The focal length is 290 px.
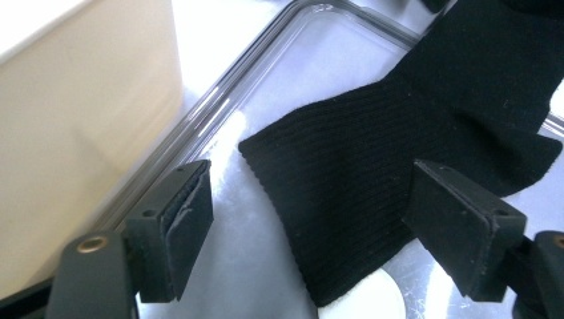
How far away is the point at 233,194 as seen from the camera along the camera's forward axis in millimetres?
124

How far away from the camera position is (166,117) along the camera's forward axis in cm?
12.5

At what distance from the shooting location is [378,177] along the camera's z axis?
119 mm

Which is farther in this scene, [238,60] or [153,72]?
[238,60]

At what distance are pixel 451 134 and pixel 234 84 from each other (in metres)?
0.110

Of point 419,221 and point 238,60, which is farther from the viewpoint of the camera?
point 238,60

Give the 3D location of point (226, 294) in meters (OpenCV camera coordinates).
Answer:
(-0.021, 0.051, 0.110)

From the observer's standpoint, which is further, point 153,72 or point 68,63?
point 153,72

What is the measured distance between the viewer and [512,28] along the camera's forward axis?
0.609ft

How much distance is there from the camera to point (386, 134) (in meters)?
0.133

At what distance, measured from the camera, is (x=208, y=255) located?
0.114m

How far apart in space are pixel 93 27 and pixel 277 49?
0.105 m

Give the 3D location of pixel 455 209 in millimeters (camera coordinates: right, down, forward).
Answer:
(42, 12, 69)

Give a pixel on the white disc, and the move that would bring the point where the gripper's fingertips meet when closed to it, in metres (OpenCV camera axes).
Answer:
[366,302], offset (0.023, 0.048, -0.001)

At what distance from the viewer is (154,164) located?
0.123 metres

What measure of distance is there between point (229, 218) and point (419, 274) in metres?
0.085

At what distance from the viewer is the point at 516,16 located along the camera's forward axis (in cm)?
19.1

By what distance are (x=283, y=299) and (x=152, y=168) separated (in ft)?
0.250
